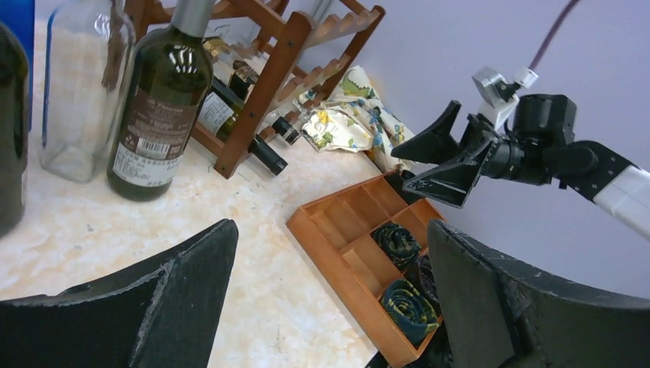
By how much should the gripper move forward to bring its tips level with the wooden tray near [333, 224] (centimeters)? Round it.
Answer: The wooden tray near [333, 224]: 24 cm.
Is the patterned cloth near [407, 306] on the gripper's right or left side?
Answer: For the patterned cloth near [407, 306], it's right.
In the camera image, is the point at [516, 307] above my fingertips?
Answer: No.
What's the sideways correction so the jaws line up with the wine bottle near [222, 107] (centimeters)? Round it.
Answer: Just about 17 cm to the left.
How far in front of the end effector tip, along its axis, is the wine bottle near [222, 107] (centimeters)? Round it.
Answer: Something like 34 cm.
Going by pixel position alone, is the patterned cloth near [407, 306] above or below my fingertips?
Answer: In the camera image, the patterned cloth near [407, 306] is below the fingertips.
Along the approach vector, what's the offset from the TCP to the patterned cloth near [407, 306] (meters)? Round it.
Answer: Around 0.09 m to go.
